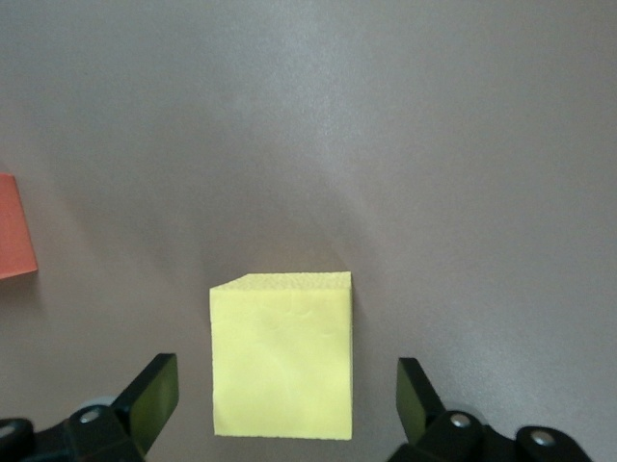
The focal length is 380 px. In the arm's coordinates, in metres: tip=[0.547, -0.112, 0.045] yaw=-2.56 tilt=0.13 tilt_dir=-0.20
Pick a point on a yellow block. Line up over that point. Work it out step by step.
Yellow block: at (281, 326)
Going straight down, the gripper lands at: (288, 376)
Offset right in the picture: about -0.001 m
Offset up in the picture: about 0.024 m
Picture right, in the arm's axes = (cos(yaw), sin(yaw)) = (cos(-2.56), sin(-2.56)) = (-0.836, -0.549)
Picture up, in the arm's axes = (-sin(yaw), cos(yaw)) = (0.549, -0.836)
Move = offset right * picture right + offset up * picture up = -0.001 * (-0.836, -0.549) + 0.024 * (0.549, -0.836) = (0.014, -0.020) m
Goal = tip + move = (0.547, -0.112) + (0.014, -0.020) = (0.561, -0.132) m
Length of the move = sqrt(0.014^2 + (-0.020)^2) = 0.024 m
Lined up to begin with (within 0.02 m)? 0.024 >= 0.02, so no
